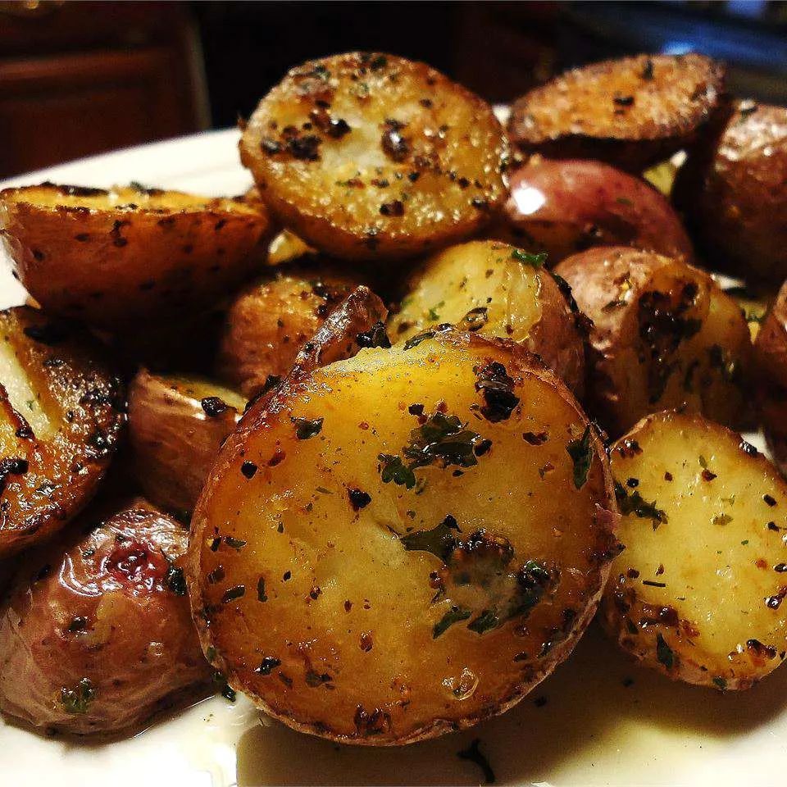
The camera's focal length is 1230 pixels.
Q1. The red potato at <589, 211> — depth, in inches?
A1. 7.5 inches

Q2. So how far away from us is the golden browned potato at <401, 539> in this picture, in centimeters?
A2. 13.9 centimeters

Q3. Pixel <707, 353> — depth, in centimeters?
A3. 17.6 centimeters

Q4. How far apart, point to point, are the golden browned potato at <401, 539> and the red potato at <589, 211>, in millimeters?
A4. 75 millimeters

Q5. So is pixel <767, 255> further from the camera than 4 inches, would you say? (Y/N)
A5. Y

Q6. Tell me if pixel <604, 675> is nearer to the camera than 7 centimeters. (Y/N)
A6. N

